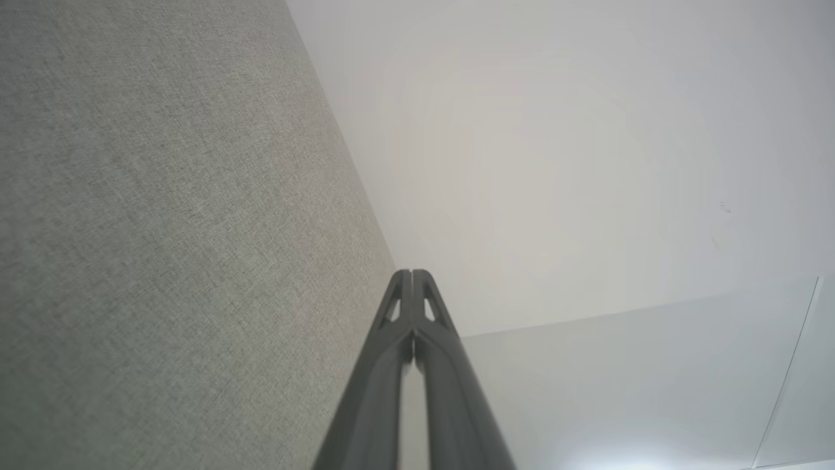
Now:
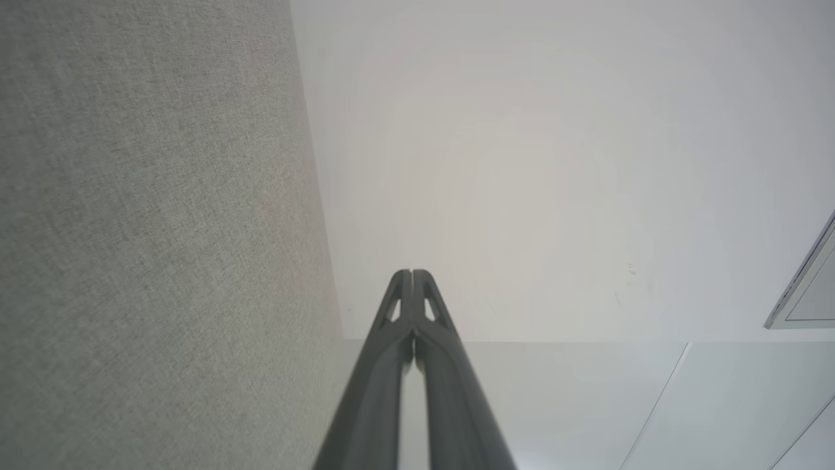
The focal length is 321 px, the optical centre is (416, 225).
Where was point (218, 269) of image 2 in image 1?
[295, 296]
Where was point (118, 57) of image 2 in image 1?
[176, 141]
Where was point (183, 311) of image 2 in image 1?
[274, 337]
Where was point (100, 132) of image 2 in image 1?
[177, 205]
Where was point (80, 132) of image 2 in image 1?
[162, 208]
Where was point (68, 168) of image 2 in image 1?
[160, 239]
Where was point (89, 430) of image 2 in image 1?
[217, 448]
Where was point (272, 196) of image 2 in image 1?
[328, 223]
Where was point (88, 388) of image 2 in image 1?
[211, 412]
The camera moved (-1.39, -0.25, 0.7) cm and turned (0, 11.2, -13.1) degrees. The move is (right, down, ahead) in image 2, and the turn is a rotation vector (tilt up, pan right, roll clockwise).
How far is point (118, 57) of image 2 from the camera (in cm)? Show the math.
Match in image 1: (176, 141)
Lens distortion: too large to triangulate
Depth ≈ 14.0 cm
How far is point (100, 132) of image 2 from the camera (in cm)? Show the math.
Match in image 1: (177, 205)
Lens distortion: too large to triangulate
Depth ≈ 13.3 cm
